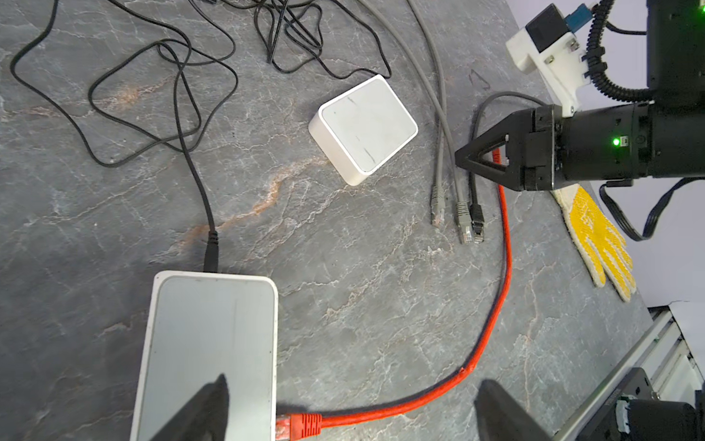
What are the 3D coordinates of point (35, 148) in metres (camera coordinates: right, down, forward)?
(-0.182, -0.039, 0.181)

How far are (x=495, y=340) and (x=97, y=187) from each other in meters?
0.353

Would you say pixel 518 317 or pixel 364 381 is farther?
pixel 518 317

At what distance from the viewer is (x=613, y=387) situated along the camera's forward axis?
41.5 centimetres

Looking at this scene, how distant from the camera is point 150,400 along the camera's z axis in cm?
15.7

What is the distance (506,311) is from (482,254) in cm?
6.2

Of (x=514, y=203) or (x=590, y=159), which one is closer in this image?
(x=590, y=159)

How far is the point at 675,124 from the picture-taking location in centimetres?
23.0

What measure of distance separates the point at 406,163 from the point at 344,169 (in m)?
0.088

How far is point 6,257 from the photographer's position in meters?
0.161

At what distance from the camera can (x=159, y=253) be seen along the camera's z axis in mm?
198

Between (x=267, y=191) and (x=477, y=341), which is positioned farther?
(x=477, y=341)

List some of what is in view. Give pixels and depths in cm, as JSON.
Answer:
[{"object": "table", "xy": [3, 258], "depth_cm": 16.0}, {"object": "red plug", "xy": [301, 424], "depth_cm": 19.7}, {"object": "switch", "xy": [207, 347], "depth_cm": 17.7}]

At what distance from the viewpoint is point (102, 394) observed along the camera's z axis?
0.165 m

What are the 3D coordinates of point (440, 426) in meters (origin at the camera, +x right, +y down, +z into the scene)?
(0.071, 0.155, 0.266)

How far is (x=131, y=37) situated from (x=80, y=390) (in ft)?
0.711

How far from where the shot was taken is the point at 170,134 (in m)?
0.224

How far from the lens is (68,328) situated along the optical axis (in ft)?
0.542
